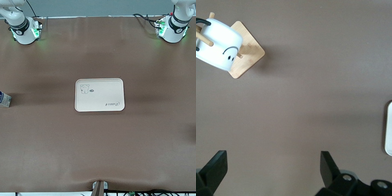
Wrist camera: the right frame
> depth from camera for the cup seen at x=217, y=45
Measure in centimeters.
29.6
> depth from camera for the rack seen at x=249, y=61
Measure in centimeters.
59.7
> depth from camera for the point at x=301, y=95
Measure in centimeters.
61.9
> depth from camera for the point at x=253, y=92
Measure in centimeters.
62.2
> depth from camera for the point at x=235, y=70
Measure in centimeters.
60.1
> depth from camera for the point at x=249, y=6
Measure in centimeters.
58.3
